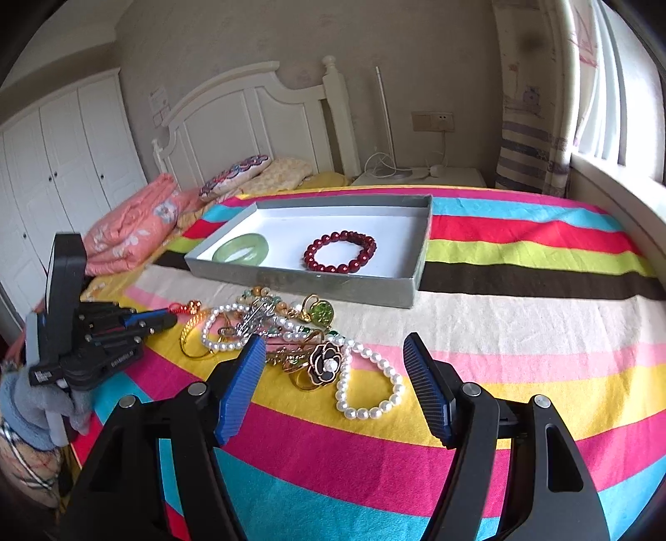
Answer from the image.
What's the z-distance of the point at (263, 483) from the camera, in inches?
Approximately 4.4in.

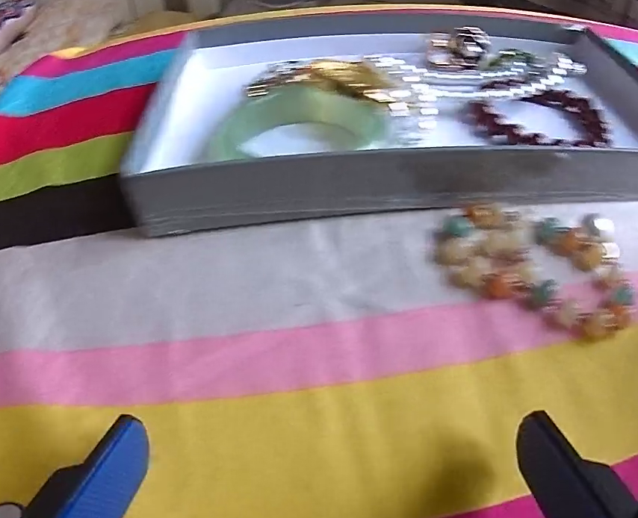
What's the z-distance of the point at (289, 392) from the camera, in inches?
Approximately 5.3in.

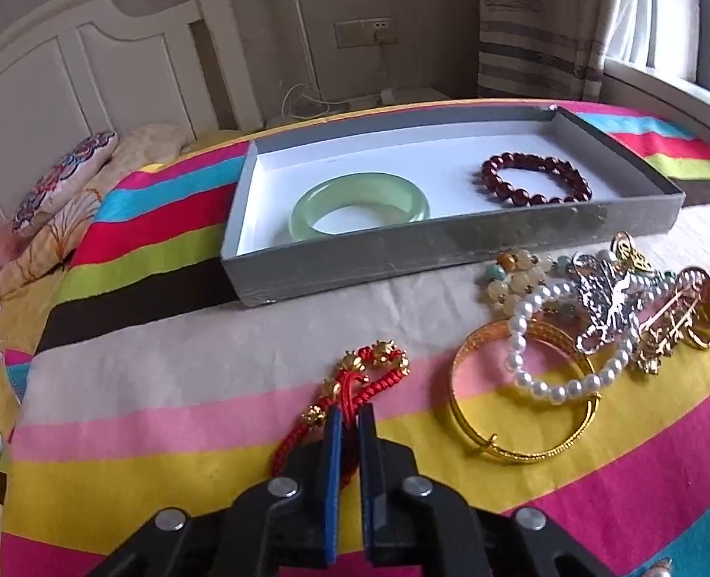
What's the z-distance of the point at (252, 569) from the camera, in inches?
Approximately 1.9in.

